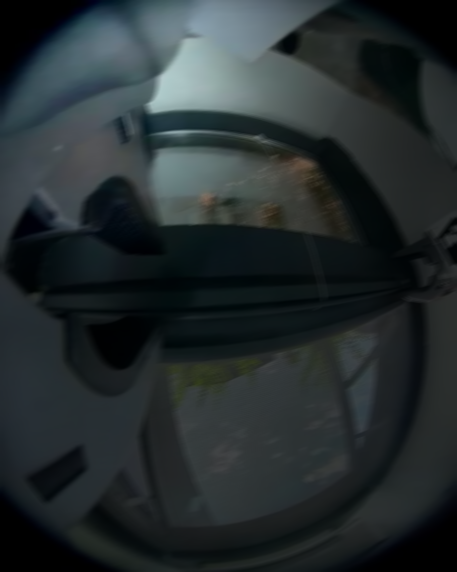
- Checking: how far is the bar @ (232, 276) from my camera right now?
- 12.6 cm.
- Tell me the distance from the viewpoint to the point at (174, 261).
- 12.2 cm.
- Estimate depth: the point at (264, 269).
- 13.3 cm.
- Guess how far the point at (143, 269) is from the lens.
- 11.7 cm.
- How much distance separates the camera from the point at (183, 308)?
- 10.7 cm.
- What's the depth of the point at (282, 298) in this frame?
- 12.1 cm.
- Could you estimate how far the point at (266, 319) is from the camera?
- 11.8 cm.
